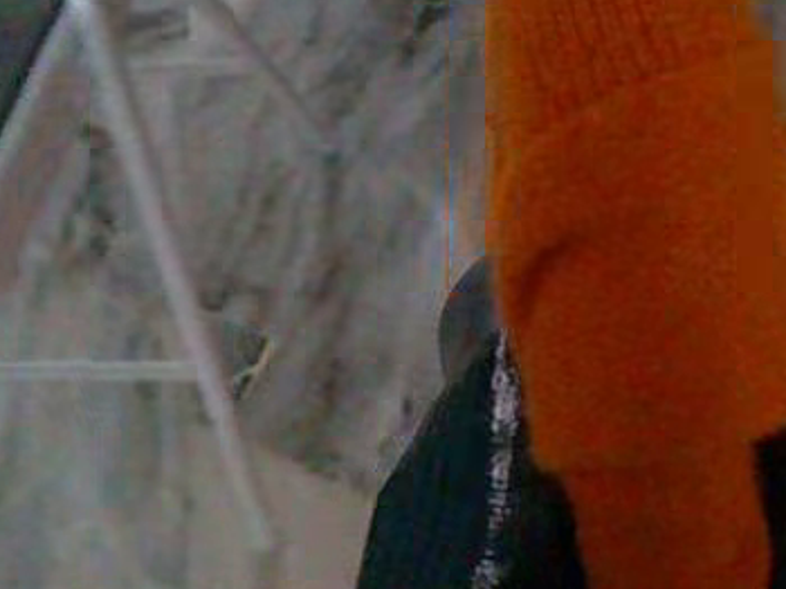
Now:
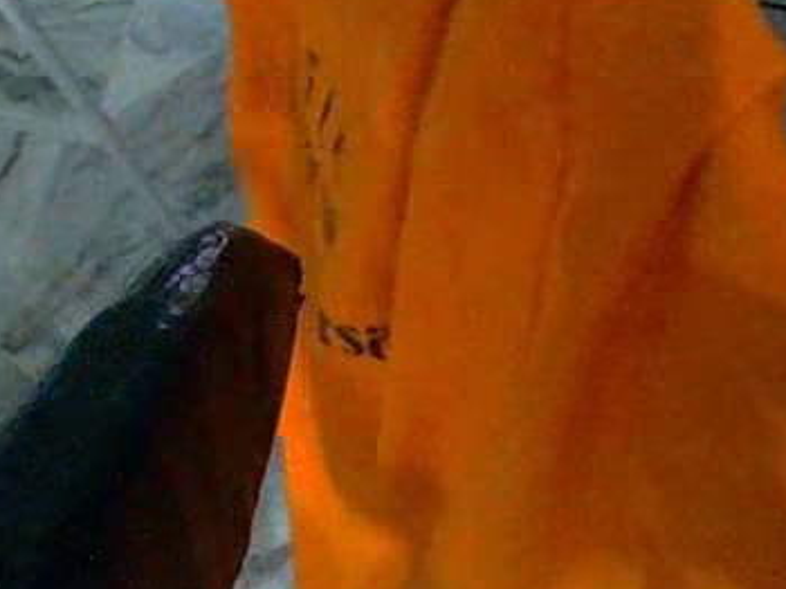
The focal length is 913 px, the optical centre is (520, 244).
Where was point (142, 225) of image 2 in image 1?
[293, 146]
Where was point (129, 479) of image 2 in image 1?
on the gripper
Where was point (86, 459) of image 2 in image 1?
on the gripper
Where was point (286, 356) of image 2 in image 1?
on the gripper
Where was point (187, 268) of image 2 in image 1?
on the gripper
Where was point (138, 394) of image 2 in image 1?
on the gripper
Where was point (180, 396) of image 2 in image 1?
on the gripper
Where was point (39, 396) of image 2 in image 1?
on the gripper
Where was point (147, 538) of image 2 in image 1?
on the gripper
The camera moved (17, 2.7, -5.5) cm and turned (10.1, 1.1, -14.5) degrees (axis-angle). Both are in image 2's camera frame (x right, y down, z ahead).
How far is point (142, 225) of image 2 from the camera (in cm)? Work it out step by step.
Same point in image 1: (293, 146)
Lens distortion: small
Corrected for the turn = (293, 146) rotated by (-10.1, -1.1, 14.5) degrees = (288, 250)
Shift in x = 288 − 142 = 146 px
Pixels from centre = 288 − 520 = -232 px
Depth = (focal length × move right − pixels from centre × move ahead) / shift = (913 × 17 − (-232) × (-5.5)) / 146 = (15521 − 1276) / 146 = 14245 / 146 = 97.6 cm
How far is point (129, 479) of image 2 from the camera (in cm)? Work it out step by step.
Same point in image 1: it moves with the camera, so can't triangulate
Depth by eye ≈ 6.3 cm
